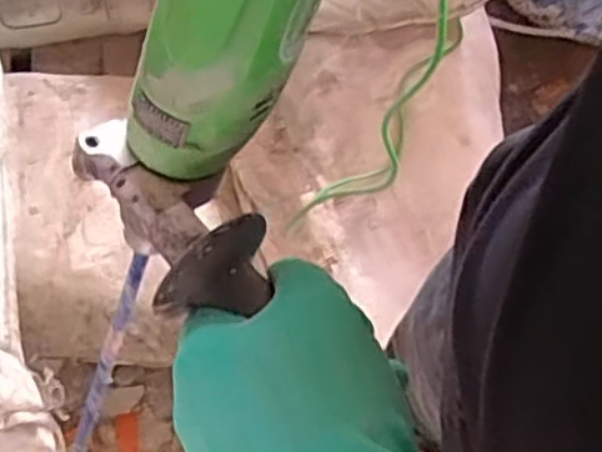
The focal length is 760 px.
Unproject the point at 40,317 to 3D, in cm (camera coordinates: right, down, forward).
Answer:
(-36.9, 13.1, 105.5)

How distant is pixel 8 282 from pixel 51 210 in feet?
0.473

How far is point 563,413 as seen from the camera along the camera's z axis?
34.2 cm

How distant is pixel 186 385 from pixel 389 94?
933 millimetres

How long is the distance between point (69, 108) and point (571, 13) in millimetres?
1133

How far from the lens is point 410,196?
117.1cm

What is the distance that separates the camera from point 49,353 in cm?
110.5

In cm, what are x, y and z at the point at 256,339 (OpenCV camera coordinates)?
(-1.8, 4.3, 29.8)

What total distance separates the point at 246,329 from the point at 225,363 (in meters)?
0.017

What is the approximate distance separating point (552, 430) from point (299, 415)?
0.134 metres

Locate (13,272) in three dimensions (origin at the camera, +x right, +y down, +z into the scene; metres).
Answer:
(-0.391, 0.065, 1.001)

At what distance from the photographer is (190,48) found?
0.312 m

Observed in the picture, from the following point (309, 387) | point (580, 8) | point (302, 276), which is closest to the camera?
point (309, 387)

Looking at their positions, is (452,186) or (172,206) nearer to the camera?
(172,206)

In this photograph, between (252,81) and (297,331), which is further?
(252,81)

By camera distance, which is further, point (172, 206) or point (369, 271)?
point (369, 271)

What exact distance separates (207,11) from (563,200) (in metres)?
0.168

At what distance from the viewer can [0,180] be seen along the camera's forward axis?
1.013 meters

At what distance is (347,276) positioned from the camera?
1.116 m

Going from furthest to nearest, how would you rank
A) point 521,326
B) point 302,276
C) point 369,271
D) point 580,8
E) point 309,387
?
point 580,8, point 369,271, point 521,326, point 302,276, point 309,387

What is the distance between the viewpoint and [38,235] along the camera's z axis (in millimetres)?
1076

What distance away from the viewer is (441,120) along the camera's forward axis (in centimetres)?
120.9

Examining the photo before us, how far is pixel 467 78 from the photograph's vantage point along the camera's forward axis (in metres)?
1.223
